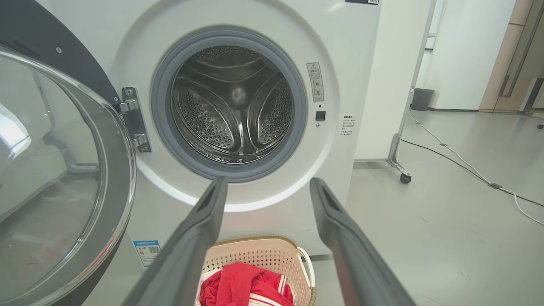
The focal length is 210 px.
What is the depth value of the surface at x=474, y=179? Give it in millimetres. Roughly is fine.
1161
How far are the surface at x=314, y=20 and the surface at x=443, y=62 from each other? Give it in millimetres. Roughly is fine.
3422
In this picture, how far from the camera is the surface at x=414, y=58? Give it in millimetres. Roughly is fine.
1000
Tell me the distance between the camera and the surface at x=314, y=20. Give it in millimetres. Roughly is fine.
376
